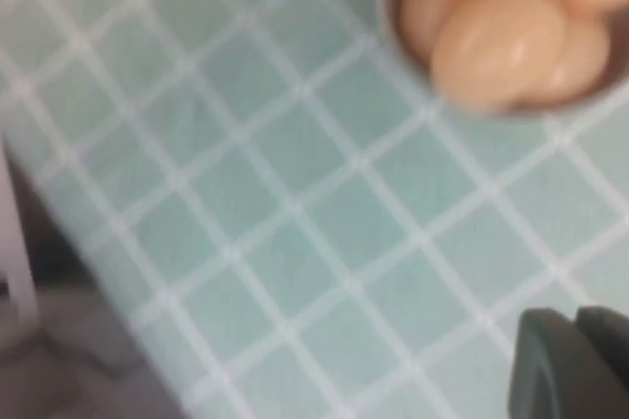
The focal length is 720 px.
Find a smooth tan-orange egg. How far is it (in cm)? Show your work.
Location: (502, 40)
Opposite edges: (458, 5), (536, 82)
Size in pixels = √((536 − 458)² + (82 − 5)²) = 110 px
Real size ≈ 4.4 cm
Distance from the camera = focal length × real size / size in pixels = 720 × 4.4 / 110 = 28.8 cm
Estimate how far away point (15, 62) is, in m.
0.392
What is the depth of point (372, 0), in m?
0.357
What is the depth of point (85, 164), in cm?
37.6
